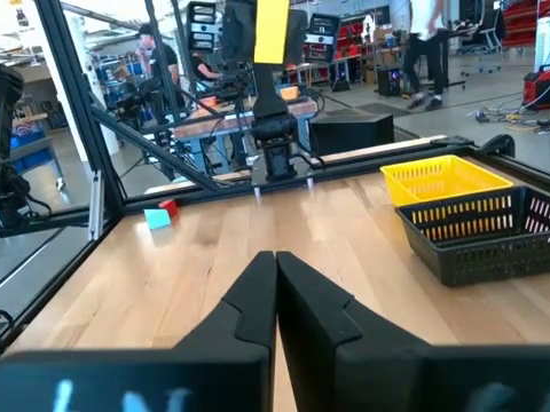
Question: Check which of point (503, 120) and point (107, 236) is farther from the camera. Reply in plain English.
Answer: Looks like point (503, 120).

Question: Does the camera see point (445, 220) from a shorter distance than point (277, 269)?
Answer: No.

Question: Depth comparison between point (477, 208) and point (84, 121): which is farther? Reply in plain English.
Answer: Farther: point (84, 121)

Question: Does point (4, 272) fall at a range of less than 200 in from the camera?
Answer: Yes.

